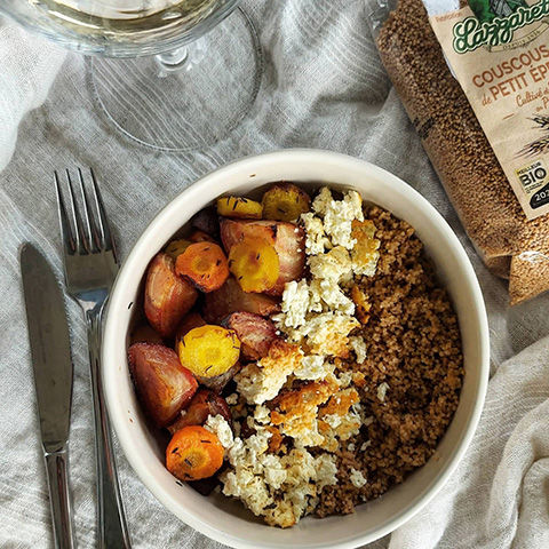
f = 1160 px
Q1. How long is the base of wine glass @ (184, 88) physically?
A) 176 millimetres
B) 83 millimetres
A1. B) 83 millimetres

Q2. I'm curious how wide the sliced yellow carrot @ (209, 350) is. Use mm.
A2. 25 millimetres

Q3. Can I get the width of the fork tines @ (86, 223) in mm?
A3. 22 millimetres

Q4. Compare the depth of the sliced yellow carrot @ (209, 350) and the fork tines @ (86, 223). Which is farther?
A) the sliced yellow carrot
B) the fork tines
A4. B) the fork tines

